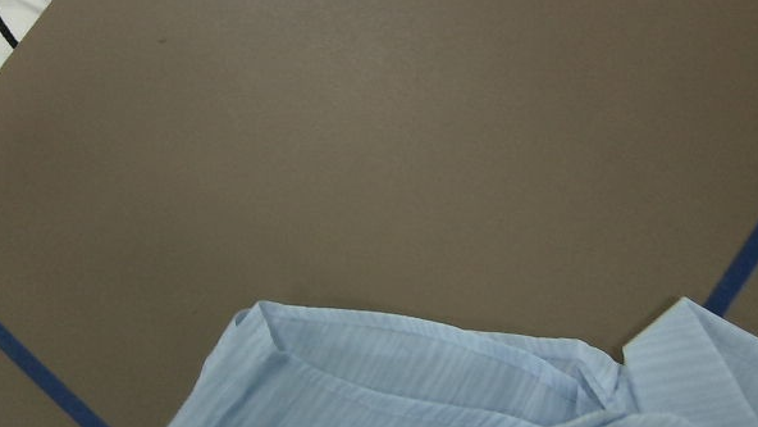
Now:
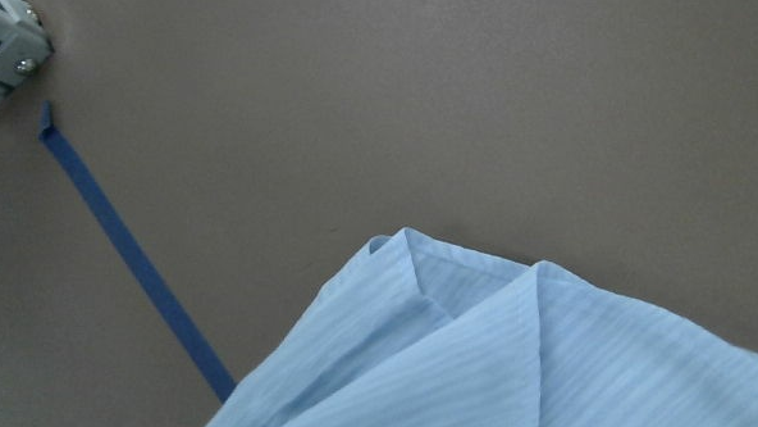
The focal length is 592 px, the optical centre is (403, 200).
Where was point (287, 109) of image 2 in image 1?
[152, 221]
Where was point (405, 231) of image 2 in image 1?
[259, 303]
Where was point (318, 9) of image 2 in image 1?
[164, 136]
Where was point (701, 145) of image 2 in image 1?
[465, 196]
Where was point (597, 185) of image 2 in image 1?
[398, 239]
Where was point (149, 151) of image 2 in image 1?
[39, 277]
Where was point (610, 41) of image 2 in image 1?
[390, 128]
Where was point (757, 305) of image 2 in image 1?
[521, 306]
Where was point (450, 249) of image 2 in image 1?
[297, 310]
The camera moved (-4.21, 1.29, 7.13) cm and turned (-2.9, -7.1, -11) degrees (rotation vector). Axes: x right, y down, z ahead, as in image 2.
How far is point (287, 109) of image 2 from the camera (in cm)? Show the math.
Match in image 1: (152, 221)
Lens distortion: small
Without the rotation = (152, 221) rotated by (2.9, 7.1, 11) degrees = (237, 151)
Shift in x = 237 - 287 = -50 px
Pixels from centre = 237 - 403 = -166 px
Depth = (focal length · move right - pixels from centre · move ahead) / shift = (592 · (-4.21) - (-166) · 7.13) / (-50) = (-2492.32 - (-1183.58)) / (-50) = -1308.74 / (-50) = 26.2 cm
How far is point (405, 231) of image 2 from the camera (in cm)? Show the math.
Match in image 1: (259, 303)
Lens distortion: small
Without the rotation = (259, 303) rotated by (2.9, 7.1, 11) degrees = (322, 249)
Shift in x = 322 - 405 = -83 px
Pixels from centre = 322 - 403 = -81 px
Depth = (focal length · move right - pixels from centre · move ahead) / shift = (592 · (-4.21) - (-81) · 7.13) / (-83) = (-2492.32 - (-577.53)) / (-83) = -1914.79 / (-83) = 23.1 cm
